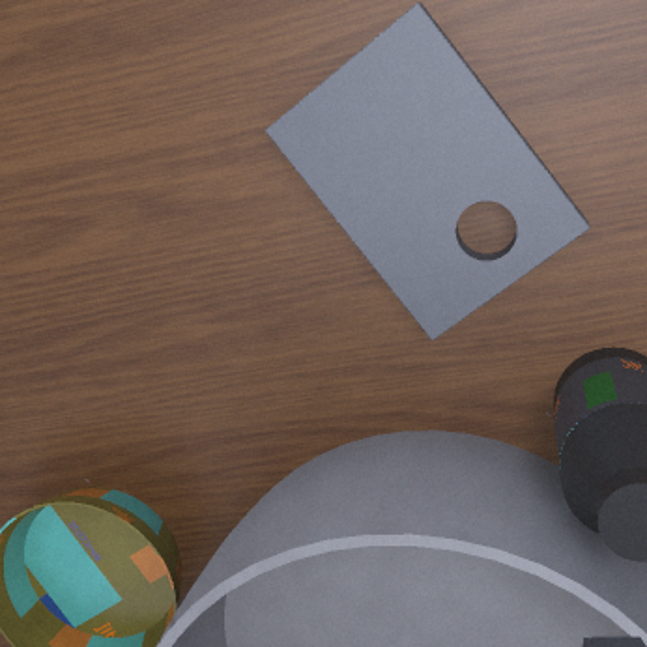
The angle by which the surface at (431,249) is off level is 0 degrees.
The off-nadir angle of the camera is 19 degrees.
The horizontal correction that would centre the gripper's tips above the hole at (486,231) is 21mm.
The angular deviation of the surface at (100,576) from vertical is 90 degrees.
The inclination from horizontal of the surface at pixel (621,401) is 90 degrees.
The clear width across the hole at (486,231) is 26mm.
